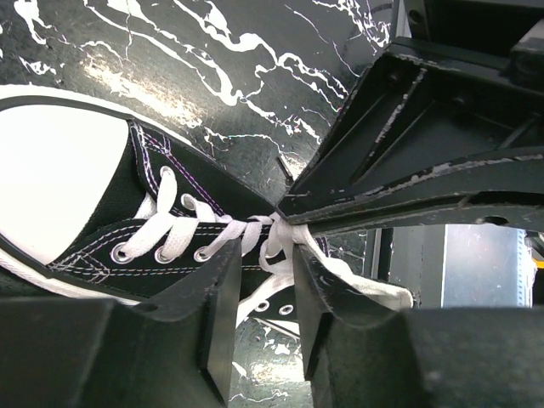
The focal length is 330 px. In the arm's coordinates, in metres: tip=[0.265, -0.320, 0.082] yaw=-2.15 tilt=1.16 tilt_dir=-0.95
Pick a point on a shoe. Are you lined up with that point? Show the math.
Shoe: at (116, 210)
Where the gripper would land, going straight down: (259, 250)
Error right in the picture: about -0.059 m
Error up in the picture: about 0.014 m
Picture right, in the arm's axes = (cos(yaw), sin(yaw)) = (cos(-2.15), sin(-2.15)) = (-0.547, -0.837)
Picture up, in the arm's axes = (-sin(yaw), cos(yaw)) = (0.837, -0.547)
Move = error right * picture right + error up * picture up = -0.059 * (-0.547, -0.837) + 0.014 * (0.837, -0.547) = (0.044, 0.042) m
Goal = tip + move = (0.265, -0.320) + (0.044, 0.042) = (0.309, -0.278) m
Distance to move = sqrt(0.044^2 + 0.042^2) = 0.061 m
Lined up (within 0.02 m)? 0.061 >= 0.02, so no
